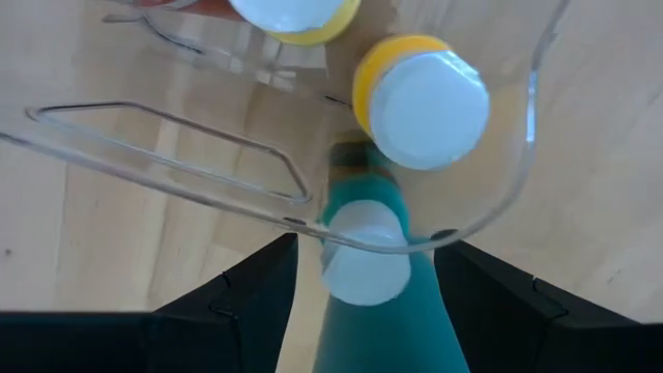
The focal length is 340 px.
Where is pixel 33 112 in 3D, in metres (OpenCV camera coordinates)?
(-0.167, -0.043, 0.184)

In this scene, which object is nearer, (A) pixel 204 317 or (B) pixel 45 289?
(A) pixel 204 317

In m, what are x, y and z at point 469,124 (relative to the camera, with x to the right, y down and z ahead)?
(0.031, -0.015, 0.077)

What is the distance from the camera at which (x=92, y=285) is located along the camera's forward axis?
0.235 metres

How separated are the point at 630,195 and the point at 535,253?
0.060m

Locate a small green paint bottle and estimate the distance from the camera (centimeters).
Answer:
(356,258), 9.7 centimeters

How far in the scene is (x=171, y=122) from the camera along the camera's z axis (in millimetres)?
184

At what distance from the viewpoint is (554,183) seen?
0.625 ft

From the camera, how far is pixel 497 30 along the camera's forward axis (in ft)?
0.522

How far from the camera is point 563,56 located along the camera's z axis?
0.162m

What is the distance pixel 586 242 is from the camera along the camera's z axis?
0.205 m

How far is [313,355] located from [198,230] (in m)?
0.129

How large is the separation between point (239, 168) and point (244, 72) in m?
0.054

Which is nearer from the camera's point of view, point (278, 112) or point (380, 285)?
point (380, 285)

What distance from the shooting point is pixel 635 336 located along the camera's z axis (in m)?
0.042

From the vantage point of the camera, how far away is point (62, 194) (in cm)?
20.5

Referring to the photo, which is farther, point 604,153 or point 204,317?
point 604,153
